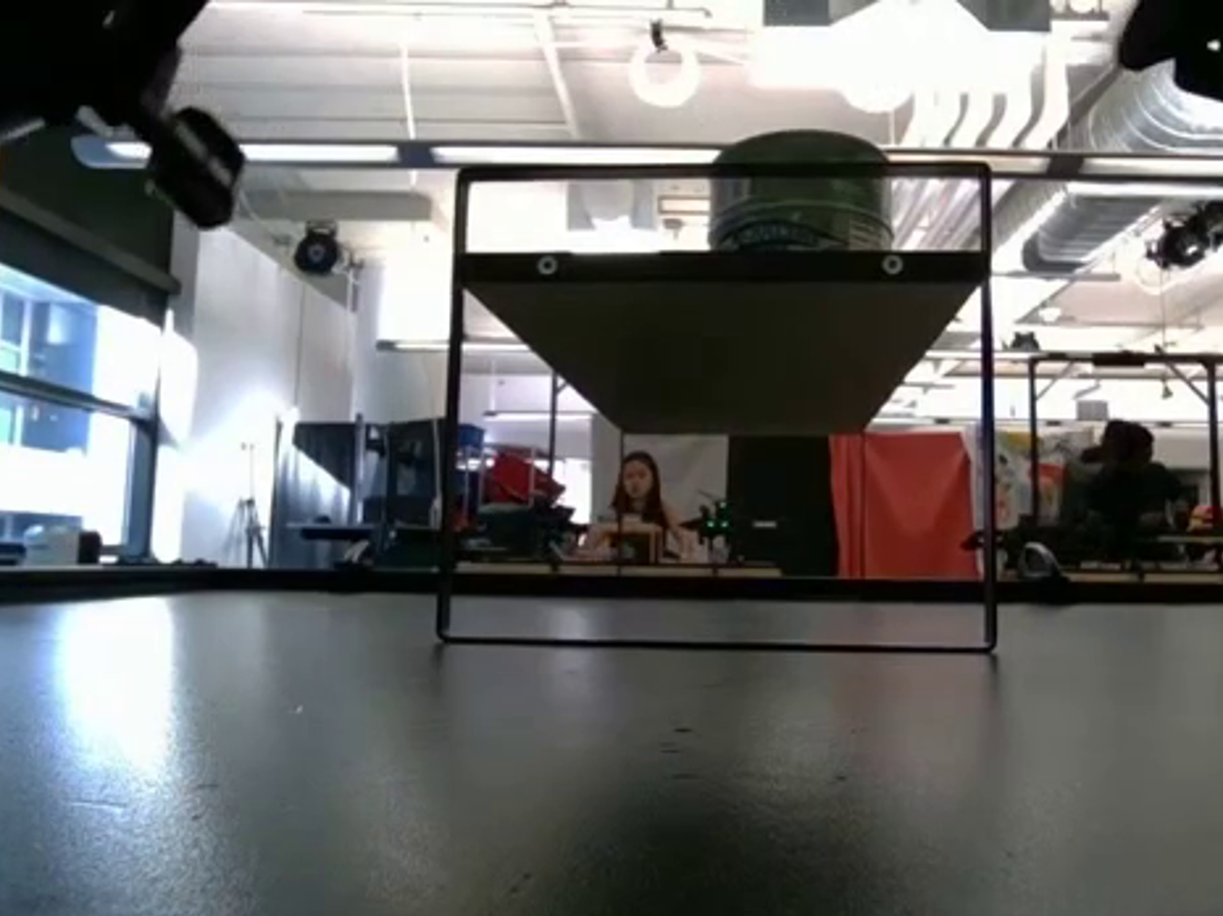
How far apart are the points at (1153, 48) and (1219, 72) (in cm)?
11.5
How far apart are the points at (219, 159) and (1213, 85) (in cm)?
47.6
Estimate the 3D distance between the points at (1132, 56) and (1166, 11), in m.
0.017
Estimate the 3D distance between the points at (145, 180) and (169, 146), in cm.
2.6
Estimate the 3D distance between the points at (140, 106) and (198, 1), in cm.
5.0
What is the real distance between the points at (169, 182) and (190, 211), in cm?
1.6
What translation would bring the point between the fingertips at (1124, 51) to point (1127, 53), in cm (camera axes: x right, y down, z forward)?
0.0, 0.2, -0.2
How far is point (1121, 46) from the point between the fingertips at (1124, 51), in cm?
0.4
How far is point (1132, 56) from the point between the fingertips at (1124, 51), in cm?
0.4
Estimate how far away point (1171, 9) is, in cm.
30.3
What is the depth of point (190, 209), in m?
0.393
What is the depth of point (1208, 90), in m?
0.393
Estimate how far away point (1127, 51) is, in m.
0.310
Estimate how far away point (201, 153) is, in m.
0.401
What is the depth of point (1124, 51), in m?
0.311
